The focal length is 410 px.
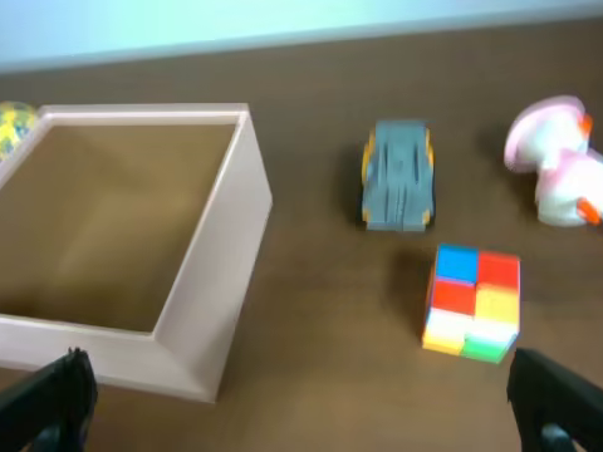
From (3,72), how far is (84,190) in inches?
16.52

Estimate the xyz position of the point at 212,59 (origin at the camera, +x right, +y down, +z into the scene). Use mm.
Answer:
(-126, -236, 573)

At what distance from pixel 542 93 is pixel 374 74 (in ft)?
0.602

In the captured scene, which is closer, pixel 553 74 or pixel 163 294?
pixel 163 294

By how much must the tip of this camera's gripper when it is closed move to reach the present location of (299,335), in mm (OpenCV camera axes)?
(1, 44, 197)

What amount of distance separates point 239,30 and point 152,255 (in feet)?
1.279

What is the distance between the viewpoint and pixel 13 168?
12.31 inches

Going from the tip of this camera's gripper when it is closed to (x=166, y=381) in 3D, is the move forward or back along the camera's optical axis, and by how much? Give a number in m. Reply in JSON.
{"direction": "forward", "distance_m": 0.150}

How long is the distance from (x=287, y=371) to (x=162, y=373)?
0.084 metres

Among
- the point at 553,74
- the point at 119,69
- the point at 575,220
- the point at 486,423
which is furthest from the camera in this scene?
the point at 119,69

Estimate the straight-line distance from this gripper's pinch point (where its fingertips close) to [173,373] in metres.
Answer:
0.158

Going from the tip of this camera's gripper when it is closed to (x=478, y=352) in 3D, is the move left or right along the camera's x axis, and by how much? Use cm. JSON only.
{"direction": "right", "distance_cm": 11.5}

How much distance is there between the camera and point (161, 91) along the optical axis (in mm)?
532

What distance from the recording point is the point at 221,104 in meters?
0.495

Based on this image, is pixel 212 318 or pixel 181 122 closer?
pixel 212 318

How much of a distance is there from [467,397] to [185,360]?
0.173 meters

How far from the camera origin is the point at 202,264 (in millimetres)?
239

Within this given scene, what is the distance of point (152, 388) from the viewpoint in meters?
0.270

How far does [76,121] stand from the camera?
0.342m

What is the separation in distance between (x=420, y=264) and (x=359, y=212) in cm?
7.1

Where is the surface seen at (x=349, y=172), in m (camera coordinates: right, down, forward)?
(0.046, -0.051, 0.394)

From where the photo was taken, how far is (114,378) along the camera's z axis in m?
0.266

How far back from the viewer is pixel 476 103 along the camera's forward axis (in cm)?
44.1

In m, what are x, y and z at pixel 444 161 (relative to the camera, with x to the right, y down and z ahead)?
(0.135, -0.062, 0.390)

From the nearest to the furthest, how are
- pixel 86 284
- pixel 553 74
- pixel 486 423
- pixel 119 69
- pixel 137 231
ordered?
pixel 486 423 → pixel 86 284 → pixel 137 231 → pixel 553 74 → pixel 119 69

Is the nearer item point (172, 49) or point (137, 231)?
point (137, 231)

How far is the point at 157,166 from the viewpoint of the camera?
1.212 ft
